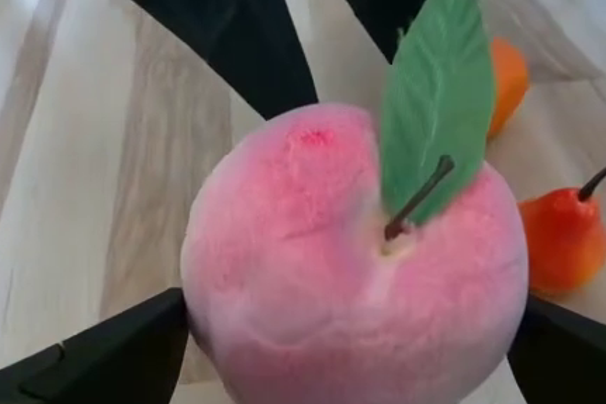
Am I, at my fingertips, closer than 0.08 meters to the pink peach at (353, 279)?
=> Yep
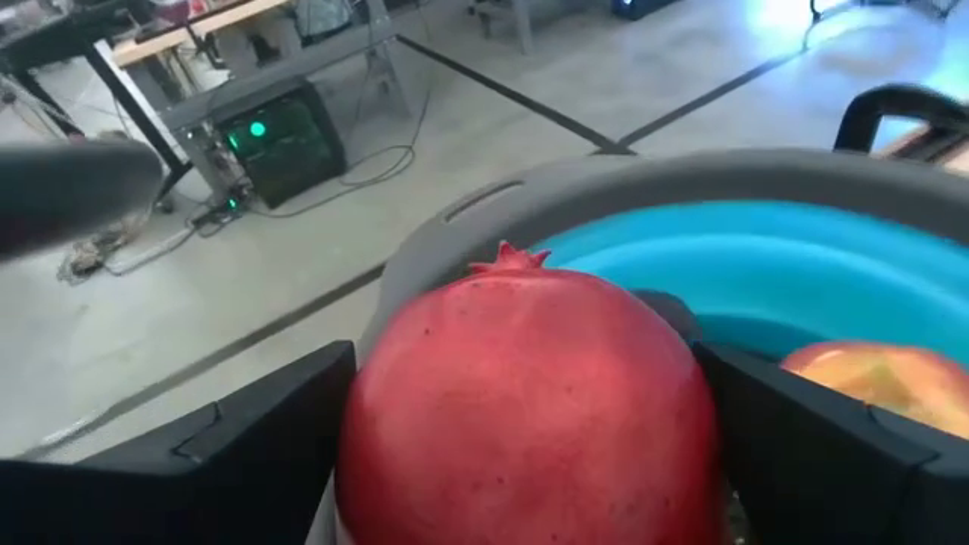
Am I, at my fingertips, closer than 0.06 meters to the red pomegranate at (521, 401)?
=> Yep
